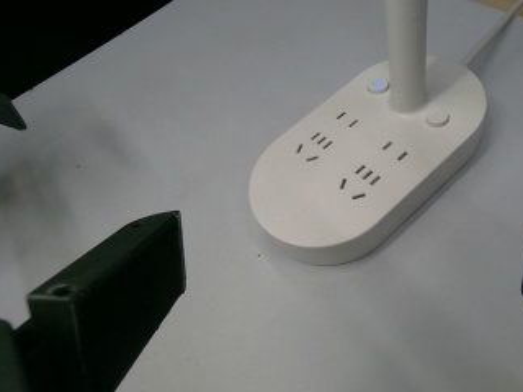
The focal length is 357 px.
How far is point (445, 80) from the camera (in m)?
0.244
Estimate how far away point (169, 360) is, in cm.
21.8
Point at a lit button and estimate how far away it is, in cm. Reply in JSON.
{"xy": [378, 83], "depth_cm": 25.4}
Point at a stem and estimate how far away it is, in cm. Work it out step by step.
Pixel: (404, 49)
Edge pixels: (390, 56), (425, 56)
Span in pixels = 425 - 390 = 35 px
Actual span ≈ 2.1 cm
Depth = focal length * actual span / span in pixels = 357 * 2.1 / 35 = 21.4 cm
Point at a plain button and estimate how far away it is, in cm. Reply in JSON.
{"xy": [435, 120], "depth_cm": 22.5}
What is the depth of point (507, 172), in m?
0.229
